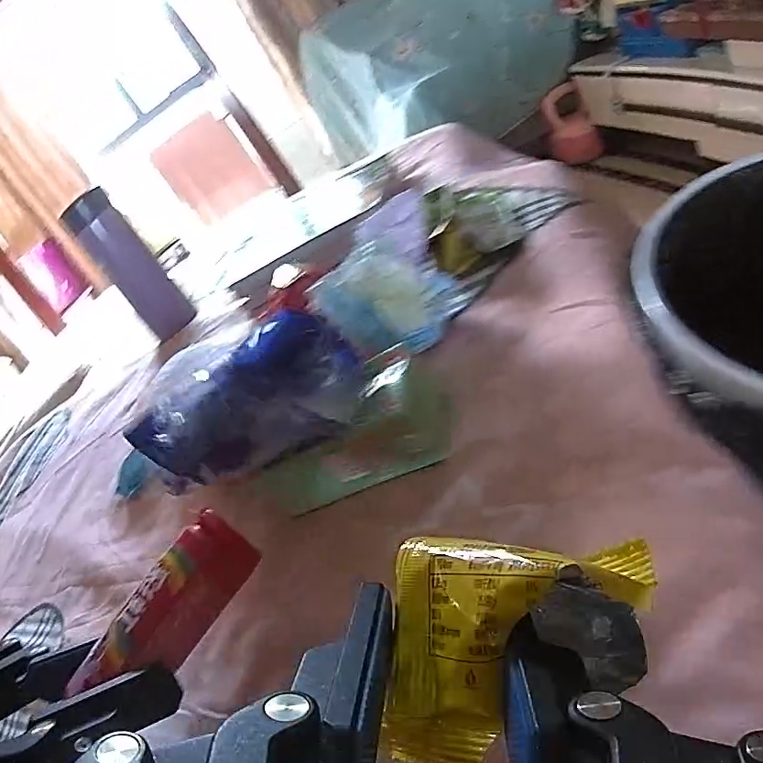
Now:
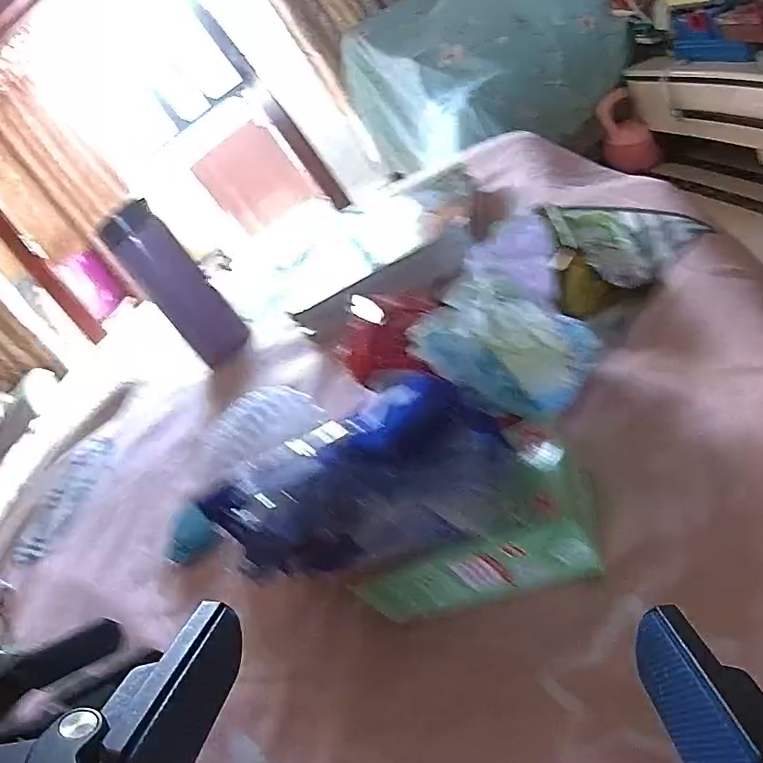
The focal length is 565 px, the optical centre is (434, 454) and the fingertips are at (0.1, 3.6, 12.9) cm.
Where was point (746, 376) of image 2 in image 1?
[575, 311]
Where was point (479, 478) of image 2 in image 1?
[336, 384]
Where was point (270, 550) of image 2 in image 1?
[186, 461]
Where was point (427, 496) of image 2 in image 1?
[296, 398]
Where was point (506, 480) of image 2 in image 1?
[357, 386]
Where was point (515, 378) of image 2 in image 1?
[388, 321]
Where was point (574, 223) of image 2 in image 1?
[464, 200]
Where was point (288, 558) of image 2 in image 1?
[201, 465]
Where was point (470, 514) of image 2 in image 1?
[332, 412]
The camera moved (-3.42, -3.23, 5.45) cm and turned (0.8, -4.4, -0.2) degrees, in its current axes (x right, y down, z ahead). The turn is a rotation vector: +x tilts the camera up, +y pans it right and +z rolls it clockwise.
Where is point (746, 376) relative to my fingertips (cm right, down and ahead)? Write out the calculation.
Match in image 1: (575, 311)
Lens distortion: too large to triangulate
Depth: about 18.8 cm
Right of the camera: about 11.8 cm
Down from the camera: about -3.0 cm
Offset = (right, down, depth) - fingertips = (11.8, -3.0, 18.8) - (0.1, 3.6, 12.9) = (11.7, -6.6, 5.9) cm
Between the fingers? no
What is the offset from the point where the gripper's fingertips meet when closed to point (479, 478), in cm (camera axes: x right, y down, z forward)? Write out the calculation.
Match in image 1: (336, 384)
Lens distortion: small
Without the rotation = (336, 384) rotated by (-0.8, 4.4, 0.2) degrees = (381, 392)
Disparity in x = 381 - 479 = -98 px
Pixels from centre = 381 - 434 = -53 px
Depth = (focal length * move right - pixels from centre * move ahead) / disparity = (565 * (-3.42) - (-53) * 5.45) / (-98) = (-1932.3 - (-288.85)) / (-98) = -1643.45 / (-98) = 16.8 cm
Right of the camera = (x - centre x) * depth / focal length = (479 - 434) * 16.8 / 565 = 1.3 cm
Down from the camera = (y - centre y) * depth / focal length = (478 - 454) * 16.8 / 565 = 0.7 cm
Offset = (right, down, depth) - fingertips = (1.3, 0.7, 16.8) - (0.1, 3.6, 12.9) = (1.2, -2.9, 3.9) cm
Between the fingers? no
